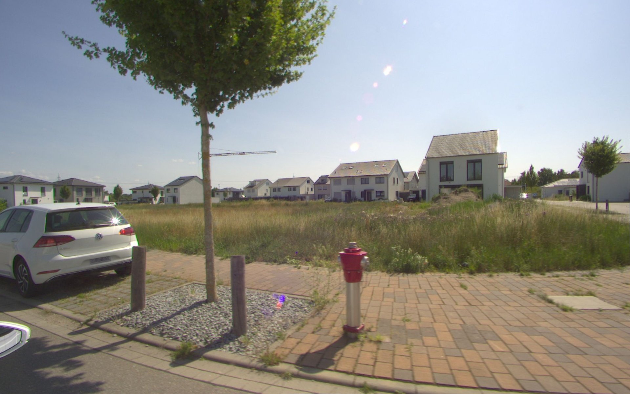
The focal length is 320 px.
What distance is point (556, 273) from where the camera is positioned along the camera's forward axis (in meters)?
5.84

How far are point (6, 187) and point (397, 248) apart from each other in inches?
4013

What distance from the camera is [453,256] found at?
682 centimetres

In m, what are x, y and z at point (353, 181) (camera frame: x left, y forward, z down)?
(-8.59, 72.56, -4.66)

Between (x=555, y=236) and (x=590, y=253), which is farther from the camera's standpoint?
(x=555, y=236)

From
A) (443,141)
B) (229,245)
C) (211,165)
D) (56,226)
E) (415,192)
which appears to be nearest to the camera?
(211,165)

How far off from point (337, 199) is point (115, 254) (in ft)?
226

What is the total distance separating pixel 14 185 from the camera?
7568 centimetres

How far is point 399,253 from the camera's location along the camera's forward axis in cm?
700

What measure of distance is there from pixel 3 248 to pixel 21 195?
313ft

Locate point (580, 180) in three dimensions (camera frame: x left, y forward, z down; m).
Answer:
(-50.11, 60.82, -4.06)

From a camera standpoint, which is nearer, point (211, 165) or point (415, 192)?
point (211, 165)

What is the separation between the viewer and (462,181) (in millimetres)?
38897

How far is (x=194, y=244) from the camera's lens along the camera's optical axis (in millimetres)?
8502

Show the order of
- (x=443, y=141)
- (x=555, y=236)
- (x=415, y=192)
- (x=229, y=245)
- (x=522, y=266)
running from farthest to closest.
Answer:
(x=415, y=192) > (x=443, y=141) > (x=229, y=245) > (x=555, y=236) > (x=522, y=266)

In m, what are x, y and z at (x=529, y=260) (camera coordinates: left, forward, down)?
(-4.18, 6.30, 1.08)

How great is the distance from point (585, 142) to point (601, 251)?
25.2 meters

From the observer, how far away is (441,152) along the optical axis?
40.8 metres

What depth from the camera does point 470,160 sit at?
38458 mm

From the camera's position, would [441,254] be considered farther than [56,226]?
Yes

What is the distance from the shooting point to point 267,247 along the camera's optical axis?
7890 millimetres

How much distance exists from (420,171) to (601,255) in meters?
61.2

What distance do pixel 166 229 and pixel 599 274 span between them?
1074cm
